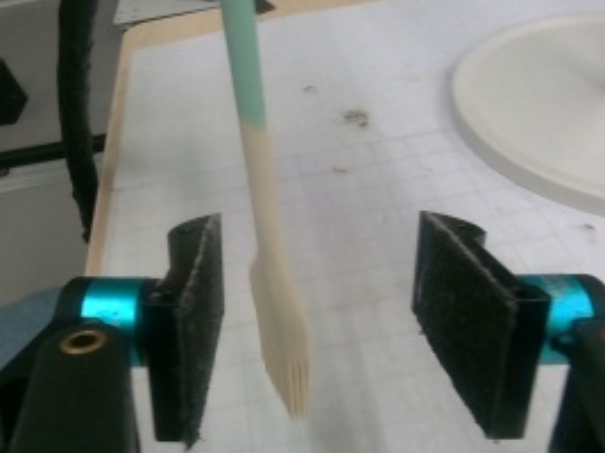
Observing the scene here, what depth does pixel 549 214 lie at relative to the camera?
0.268 metres

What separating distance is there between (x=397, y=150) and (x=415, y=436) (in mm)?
177

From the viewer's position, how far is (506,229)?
0.865ft

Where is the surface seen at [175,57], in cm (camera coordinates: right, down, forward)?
(-11.3, -14.9, 43.0)

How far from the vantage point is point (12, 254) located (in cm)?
115.0

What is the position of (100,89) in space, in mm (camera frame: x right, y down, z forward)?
(-687, -467, 1638)

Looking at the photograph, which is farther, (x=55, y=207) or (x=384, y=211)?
(x=55, y=207)

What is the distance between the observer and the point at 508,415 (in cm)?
8.5

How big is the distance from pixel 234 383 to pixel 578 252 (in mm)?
179

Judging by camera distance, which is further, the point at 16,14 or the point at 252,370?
the point at 16,14

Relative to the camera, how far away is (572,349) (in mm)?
73

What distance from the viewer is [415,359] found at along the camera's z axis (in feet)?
0.715

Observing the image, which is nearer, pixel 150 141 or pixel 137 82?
pixel 150 141

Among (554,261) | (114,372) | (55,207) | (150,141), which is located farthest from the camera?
(55,207)

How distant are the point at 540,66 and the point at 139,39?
0.346 metres

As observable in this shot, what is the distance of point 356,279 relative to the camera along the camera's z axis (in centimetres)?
24.9

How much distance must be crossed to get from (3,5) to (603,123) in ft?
9.161

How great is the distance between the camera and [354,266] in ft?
0.838

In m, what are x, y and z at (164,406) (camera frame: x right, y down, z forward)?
(-0.021, 0.028, 0.074)

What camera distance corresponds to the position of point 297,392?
0.166 m

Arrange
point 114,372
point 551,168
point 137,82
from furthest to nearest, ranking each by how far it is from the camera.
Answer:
1. point 137,82
2. point 551,168
3. point 114,372

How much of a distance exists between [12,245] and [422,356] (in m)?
1.226
